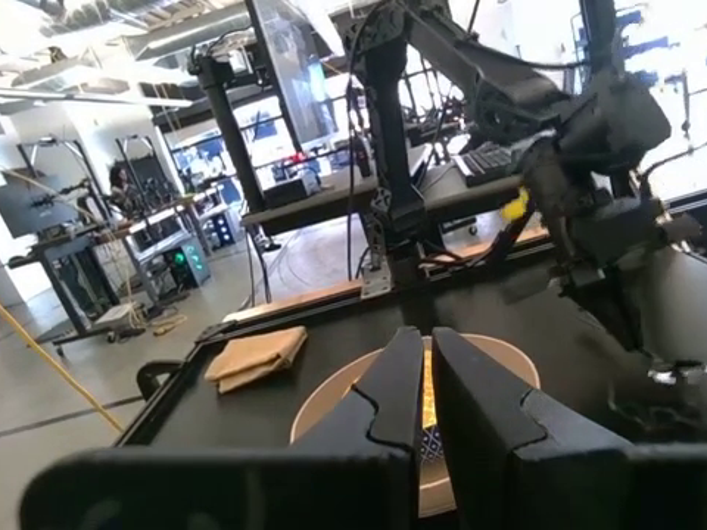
How far would the fingers have to move in a straight line to touch the small bowl near (435,499) in centimetres?
About 26.7 cm

